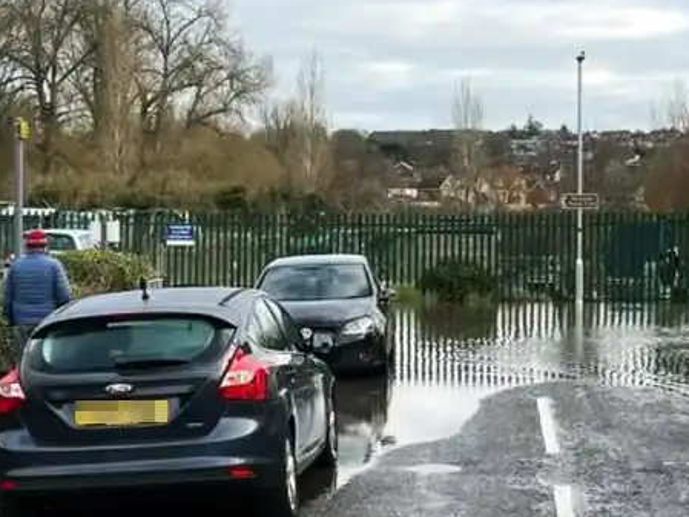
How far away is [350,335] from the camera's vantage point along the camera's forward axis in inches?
666

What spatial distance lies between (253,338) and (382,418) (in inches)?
212

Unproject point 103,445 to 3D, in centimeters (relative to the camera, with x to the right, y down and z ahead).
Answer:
(-136, 106, 826)

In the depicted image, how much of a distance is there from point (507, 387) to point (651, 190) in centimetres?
3398

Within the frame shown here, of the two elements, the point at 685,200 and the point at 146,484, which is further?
the point at 685,200

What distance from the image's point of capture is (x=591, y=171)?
59896mm

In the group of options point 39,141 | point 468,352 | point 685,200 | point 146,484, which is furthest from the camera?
point 39,141

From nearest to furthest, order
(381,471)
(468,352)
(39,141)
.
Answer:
1. (381,471)
2. (468,352)
3. (39,141)

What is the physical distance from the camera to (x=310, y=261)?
1884 cm

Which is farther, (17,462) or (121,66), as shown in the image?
(121,66)

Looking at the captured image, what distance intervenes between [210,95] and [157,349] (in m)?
53.5

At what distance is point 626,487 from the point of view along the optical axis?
403 inches

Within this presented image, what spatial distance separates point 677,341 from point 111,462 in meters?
16.5

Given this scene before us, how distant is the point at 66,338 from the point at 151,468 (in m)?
1.04

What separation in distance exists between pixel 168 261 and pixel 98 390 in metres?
25.0

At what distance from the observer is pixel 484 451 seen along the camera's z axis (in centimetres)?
1188

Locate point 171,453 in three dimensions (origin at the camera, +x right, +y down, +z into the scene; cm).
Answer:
(-98, 110, 824)

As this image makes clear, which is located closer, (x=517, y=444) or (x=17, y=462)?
(x=17, y=462)

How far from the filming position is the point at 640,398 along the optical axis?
15.7m

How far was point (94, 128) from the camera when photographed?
192 ft

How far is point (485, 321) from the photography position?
27.6 m

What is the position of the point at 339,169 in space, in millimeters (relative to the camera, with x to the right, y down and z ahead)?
(-201, -3915, 64477)

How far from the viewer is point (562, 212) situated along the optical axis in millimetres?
33216
